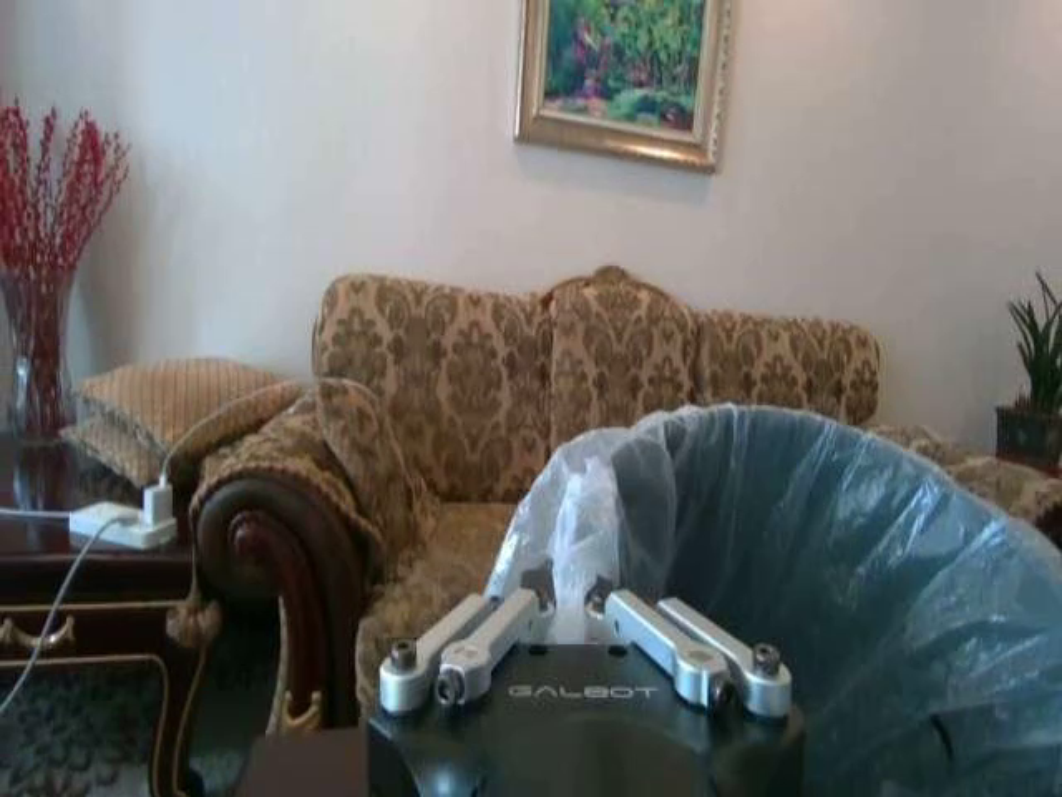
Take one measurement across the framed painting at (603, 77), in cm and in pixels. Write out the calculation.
True size ≈ 79.9 cm
Opposite edges: (520, 71), (724, 86)
Apparent size = sqrt((724 - 520)^2 + (86 - 71)^2) = 205 px
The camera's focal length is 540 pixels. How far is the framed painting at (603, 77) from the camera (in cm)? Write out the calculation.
Depth = focal length * true size / apparent size = 540 * 79.9 / 205 = 210.5 cm
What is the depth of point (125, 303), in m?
1.79
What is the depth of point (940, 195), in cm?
237.8
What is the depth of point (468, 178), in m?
1.99
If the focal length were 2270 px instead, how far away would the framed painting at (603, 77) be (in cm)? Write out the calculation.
Depth = focal length * true size / apparent size = 2270 * 79.9 / 205 = 884.7 cm
